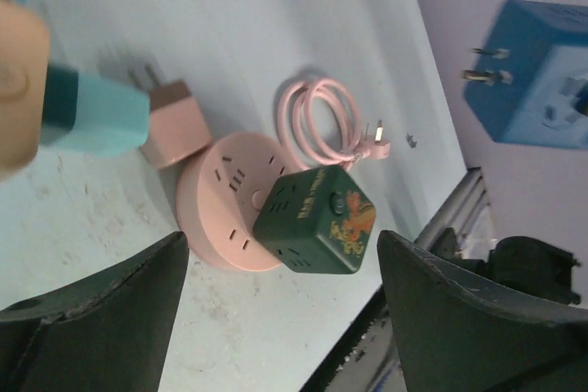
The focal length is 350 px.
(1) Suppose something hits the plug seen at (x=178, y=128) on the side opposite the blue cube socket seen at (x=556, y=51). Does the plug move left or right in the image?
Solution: right
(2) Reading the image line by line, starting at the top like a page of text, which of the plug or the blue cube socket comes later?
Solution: the plug
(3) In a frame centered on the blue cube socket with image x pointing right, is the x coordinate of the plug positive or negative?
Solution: negative
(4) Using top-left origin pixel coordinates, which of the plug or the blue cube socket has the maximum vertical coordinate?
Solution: the plug
